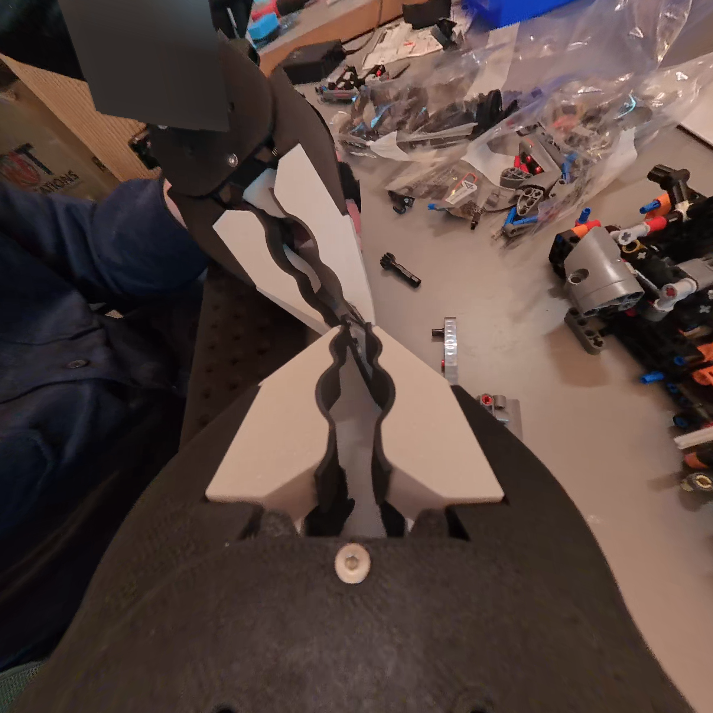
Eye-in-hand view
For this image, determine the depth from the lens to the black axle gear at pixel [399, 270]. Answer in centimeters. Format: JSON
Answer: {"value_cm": 24}
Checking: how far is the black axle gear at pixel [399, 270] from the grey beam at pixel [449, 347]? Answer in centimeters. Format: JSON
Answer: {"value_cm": 8}
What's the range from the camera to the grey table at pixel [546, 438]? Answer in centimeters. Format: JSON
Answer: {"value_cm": 16}
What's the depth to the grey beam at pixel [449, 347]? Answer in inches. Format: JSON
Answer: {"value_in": 8}
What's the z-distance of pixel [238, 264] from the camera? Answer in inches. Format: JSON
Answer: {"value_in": 7}
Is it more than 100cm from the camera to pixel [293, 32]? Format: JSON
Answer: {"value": false}
